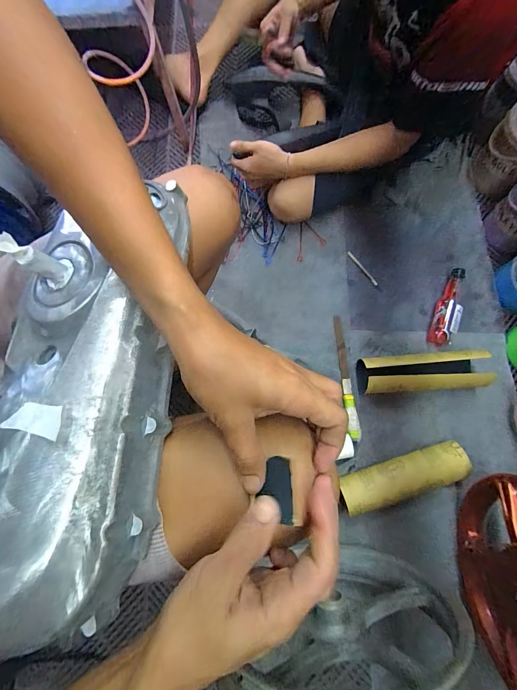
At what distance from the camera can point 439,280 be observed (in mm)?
794

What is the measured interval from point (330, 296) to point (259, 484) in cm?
65.1

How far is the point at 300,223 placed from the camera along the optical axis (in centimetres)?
83.2

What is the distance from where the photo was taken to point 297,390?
20.5 centimetres

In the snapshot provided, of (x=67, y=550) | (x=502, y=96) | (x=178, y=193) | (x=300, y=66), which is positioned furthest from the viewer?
(x=300, y=66)

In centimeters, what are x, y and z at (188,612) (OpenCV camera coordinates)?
(-4.1, 15.8, 18.3)

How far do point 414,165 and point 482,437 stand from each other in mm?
712

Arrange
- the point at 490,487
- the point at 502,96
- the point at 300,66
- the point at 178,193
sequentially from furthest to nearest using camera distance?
1. the point at 300,66
2. the point at 502,96
3. the point at 490,487
4. the point at 178,193

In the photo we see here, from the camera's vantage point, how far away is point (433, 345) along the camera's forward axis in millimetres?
755

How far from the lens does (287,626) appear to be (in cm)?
17.8

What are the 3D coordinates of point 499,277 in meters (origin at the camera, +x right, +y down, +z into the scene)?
(0.588, -0.164, 0.753)

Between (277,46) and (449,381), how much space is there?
2.630 ft

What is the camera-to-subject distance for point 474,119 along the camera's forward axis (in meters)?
0.794

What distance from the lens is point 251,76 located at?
87.3 cm

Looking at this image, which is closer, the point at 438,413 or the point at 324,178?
the point at 438,413

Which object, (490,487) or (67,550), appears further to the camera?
(490,487)

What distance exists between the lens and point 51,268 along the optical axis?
0.773 feet

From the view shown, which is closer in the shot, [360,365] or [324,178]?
[360,365]

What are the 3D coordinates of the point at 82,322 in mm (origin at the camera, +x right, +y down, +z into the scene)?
(-133, -17, 234)

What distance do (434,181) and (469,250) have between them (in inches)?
8.36

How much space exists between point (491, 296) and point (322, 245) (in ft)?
1.460

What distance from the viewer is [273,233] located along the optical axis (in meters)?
0.834

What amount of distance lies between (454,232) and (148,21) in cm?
82.9
